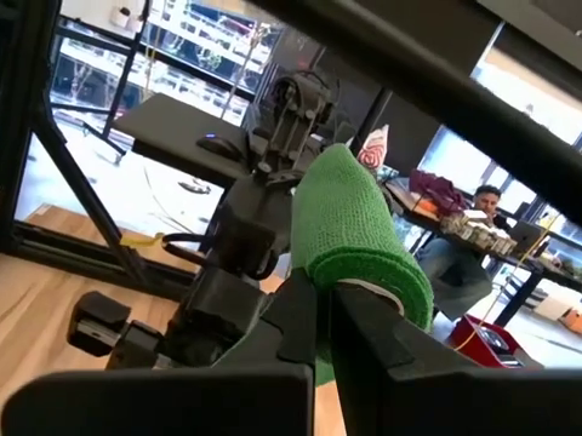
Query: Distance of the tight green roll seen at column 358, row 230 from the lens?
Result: 11 centimetres.
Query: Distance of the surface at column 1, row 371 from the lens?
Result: 42 centimetres.
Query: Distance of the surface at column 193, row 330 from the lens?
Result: 29 centimetres.
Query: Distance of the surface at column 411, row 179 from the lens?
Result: 254 centimetres.
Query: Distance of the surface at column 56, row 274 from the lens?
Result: 59 centimetres.
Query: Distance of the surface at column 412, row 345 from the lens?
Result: 6 centimetres.
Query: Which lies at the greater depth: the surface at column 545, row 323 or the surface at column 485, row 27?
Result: The surface at column 545, row 323.
